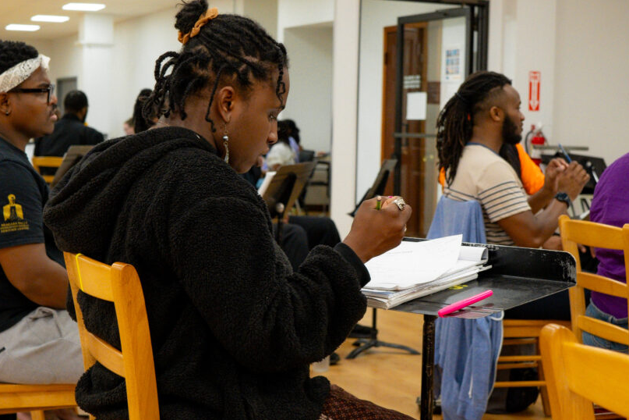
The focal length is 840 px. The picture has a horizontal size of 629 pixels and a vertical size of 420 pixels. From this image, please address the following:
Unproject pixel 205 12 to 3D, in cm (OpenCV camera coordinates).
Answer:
(-18, -33, 141)

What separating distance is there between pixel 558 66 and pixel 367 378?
4372mm

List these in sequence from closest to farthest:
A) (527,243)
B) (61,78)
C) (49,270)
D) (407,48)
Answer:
(49,270), (527,243), (61,78), (407,48)

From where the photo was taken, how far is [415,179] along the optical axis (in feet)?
24.0

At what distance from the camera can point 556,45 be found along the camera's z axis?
23.6 feet

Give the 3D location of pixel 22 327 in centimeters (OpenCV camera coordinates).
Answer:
(-76, 30, 218)

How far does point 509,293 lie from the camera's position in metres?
1.57

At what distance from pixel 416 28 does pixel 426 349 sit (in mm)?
5667

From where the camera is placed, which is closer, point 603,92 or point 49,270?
point 49,270

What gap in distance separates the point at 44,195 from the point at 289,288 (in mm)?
1315

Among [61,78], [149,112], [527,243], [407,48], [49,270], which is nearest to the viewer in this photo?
[149,112]

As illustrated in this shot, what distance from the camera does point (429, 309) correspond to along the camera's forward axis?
4.72 ft

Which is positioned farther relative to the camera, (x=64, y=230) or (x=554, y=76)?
(x=554, y=76)

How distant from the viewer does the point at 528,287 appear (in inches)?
64.3

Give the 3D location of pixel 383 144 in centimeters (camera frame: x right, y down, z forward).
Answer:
(64, -61, 773)

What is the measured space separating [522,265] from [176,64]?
842 millimetres

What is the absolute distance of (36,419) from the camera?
253 cm

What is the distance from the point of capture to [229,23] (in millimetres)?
1388

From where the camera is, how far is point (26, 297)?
2.21m

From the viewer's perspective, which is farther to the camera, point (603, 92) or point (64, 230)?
point (603, 92)

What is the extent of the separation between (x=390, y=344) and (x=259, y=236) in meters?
3.33

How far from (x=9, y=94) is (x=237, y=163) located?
129 centimetres

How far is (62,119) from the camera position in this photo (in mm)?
5749
